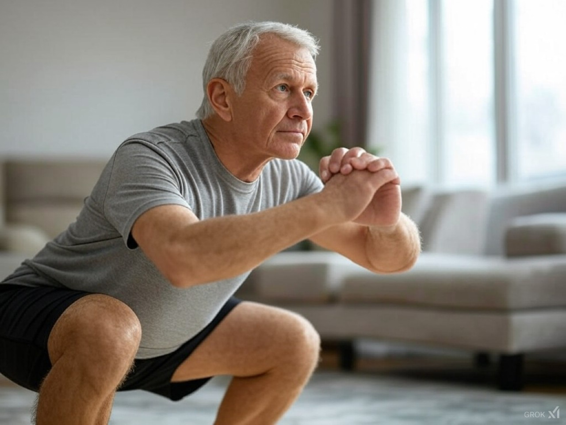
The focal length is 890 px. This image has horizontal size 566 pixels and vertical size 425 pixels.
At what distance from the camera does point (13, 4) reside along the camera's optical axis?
579cm

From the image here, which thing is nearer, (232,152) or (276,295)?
(232,152)

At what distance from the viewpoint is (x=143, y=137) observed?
5.17 feet

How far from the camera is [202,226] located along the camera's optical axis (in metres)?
1.35

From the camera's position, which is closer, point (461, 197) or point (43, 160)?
point (461, 197)

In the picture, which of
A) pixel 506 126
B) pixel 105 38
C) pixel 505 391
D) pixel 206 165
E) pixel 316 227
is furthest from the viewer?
pixel 105 38

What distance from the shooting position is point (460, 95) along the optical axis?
5.32 m

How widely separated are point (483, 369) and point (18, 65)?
3587mm

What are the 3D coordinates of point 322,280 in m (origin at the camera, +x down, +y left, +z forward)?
(0.29, -0.17, 3.86)

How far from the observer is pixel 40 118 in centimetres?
585

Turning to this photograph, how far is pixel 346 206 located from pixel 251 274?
9.82 ft

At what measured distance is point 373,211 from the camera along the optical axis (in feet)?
5.28

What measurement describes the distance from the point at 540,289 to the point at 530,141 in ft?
6.03

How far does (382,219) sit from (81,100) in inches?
185

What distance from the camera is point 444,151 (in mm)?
5457

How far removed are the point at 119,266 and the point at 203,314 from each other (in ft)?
0.71

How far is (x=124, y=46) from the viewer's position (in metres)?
6.09

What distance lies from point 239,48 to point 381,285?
2.11 meters

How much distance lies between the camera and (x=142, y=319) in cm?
168

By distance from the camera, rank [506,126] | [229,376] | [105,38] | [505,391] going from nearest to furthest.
[505,391], [229,376], [506,126], [105,38]

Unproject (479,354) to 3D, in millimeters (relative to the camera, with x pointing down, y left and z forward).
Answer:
(649, -896, 4070)

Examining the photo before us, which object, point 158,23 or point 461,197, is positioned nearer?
point 461,197

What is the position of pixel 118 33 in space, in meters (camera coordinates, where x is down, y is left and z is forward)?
(-1.21, 1.12, 6.07)
